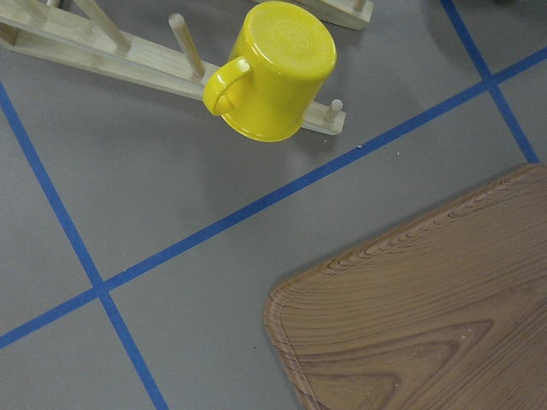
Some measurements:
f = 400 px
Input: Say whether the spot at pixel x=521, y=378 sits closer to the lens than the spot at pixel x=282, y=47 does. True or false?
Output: False.
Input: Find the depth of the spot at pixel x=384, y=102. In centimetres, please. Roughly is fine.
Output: 36cm.
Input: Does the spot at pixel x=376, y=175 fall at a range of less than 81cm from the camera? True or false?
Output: True.
